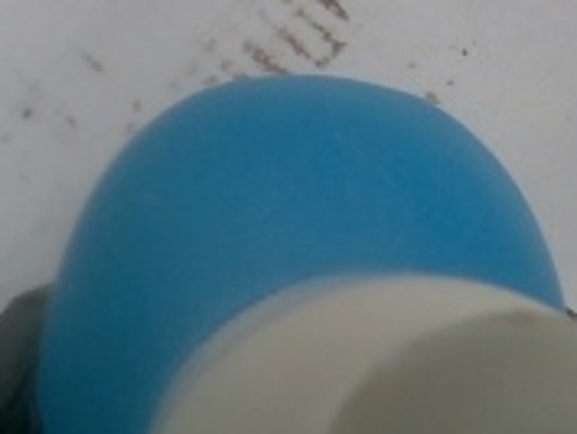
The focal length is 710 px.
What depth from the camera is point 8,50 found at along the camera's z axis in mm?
268

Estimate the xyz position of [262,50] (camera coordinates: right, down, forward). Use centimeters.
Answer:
(-1.1, -6.4, 28.3)

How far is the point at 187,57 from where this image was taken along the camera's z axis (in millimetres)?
279

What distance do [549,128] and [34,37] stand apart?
0.206 m

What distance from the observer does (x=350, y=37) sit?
28.9 cm

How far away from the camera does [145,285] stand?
7.7 cm

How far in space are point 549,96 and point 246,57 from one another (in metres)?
0.122

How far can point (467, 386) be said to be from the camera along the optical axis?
5.6 cm

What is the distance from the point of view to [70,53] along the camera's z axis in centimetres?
27.2

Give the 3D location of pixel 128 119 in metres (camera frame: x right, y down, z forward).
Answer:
(-0.062, -0.038, 0.274)

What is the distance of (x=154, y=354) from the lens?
72 mm

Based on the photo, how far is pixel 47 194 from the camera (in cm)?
26.8

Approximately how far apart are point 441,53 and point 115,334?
24.4 cm

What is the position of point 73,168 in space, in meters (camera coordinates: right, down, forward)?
(-0.084, -0.019, 0.270)

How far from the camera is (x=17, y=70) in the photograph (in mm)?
268
